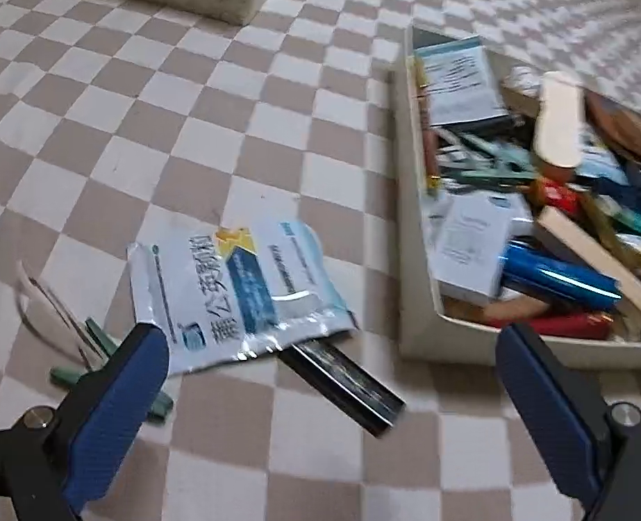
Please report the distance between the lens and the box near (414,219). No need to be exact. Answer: ~0.21m
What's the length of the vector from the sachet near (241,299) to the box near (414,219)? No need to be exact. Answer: ~0.09m
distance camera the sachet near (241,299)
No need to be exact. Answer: ~0.19m
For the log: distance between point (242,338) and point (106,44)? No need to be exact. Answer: ~0.25m
